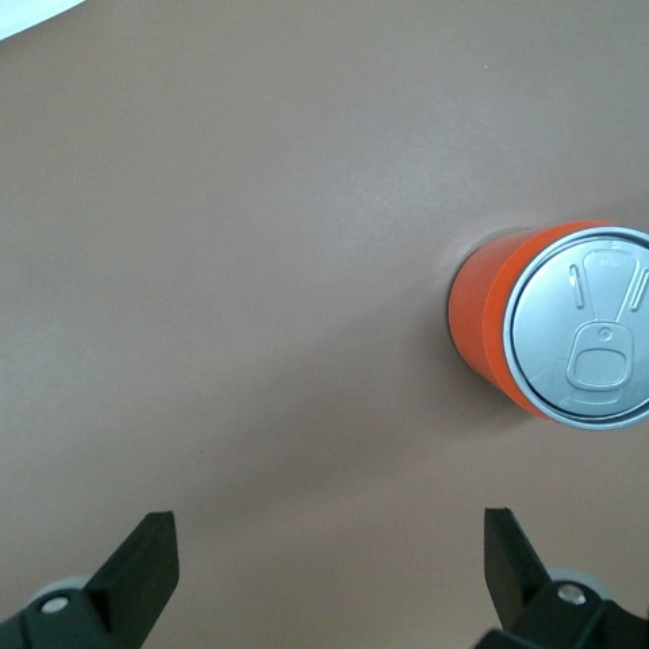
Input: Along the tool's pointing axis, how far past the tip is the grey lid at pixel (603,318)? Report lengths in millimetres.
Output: The grey lid at pixel (603,318): 260 millimetres.
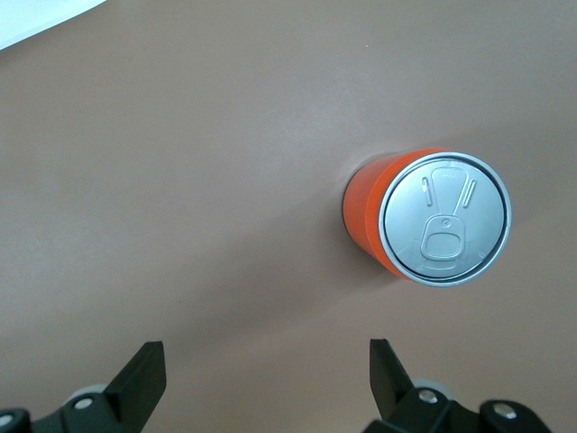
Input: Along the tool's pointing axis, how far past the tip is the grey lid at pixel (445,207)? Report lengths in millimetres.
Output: The grey lid at pixel (445,207): 263 millimetres.
